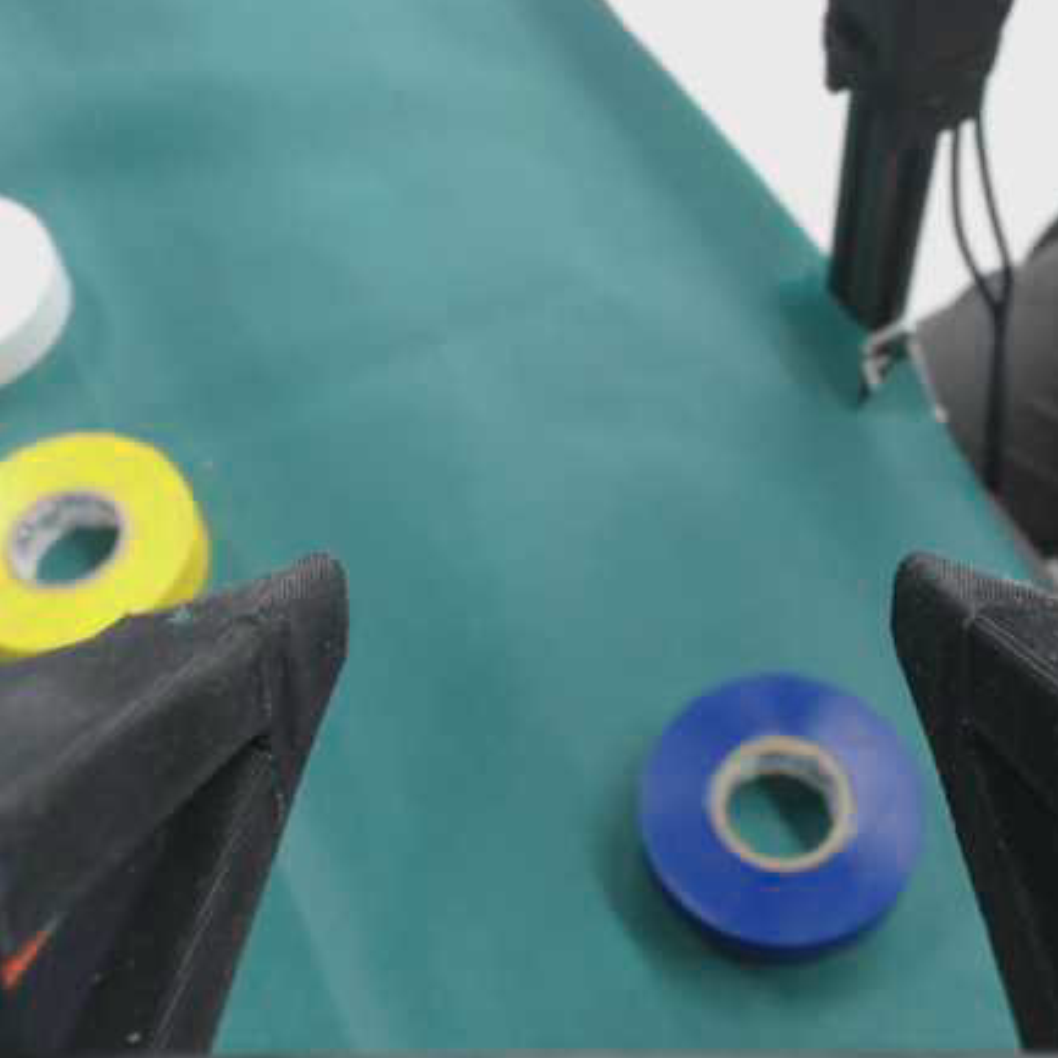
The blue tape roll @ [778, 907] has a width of 7 centimetres.
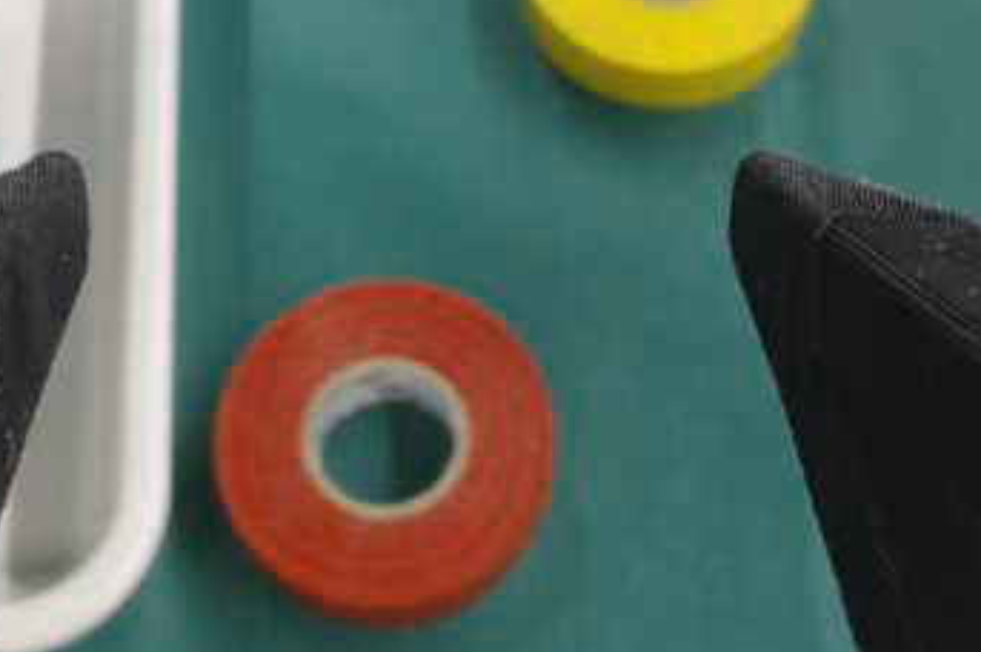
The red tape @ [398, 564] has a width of 7 centimetres.
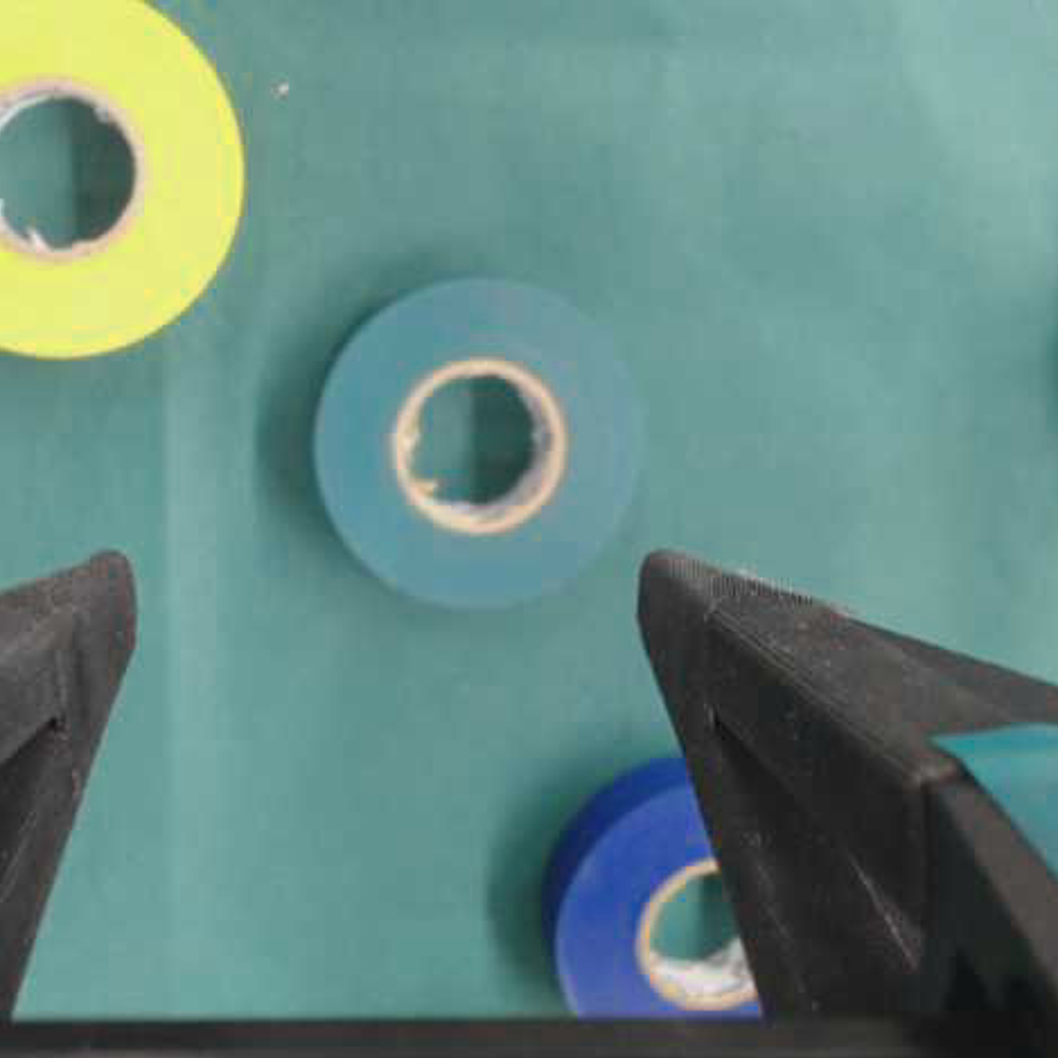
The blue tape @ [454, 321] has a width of 7 centimetres.
